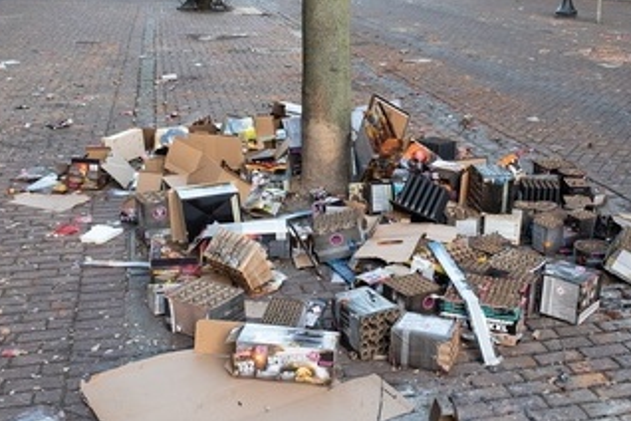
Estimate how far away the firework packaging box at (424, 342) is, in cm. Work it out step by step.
Opposite edges: (390, 342), (460, 342)
Real size ≈ 33.2 cm
Apparent size = 460 − 390 = 70 px
Focal length ≈ 860 px
Distance from the camera = focal length × real size ÷ apparent size = 860 × 33.2 ÷ 70 = 407.9 cm
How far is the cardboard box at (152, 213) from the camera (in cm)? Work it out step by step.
Opposite edges: (152, 191), (152, 231)
Real size ≈ 25.6 cm
Apparent size = 231 − 191 = 40 px
Distance from the camera = focal length × real size ÷ apparent size = 860 × 25.6 ÷ 40 = 550.4 cm
